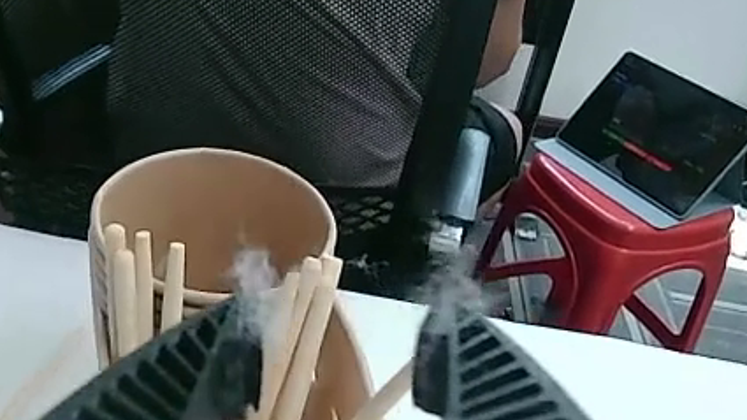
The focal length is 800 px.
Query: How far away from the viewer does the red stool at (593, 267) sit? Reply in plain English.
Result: Approximately 1.138 m.
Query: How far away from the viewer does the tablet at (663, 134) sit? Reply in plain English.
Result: Approximately 1.167 m.
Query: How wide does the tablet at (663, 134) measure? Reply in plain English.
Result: It measures about 0.167 m.
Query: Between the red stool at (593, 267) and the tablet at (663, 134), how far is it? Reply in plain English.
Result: Somewhere around 0.224 m.
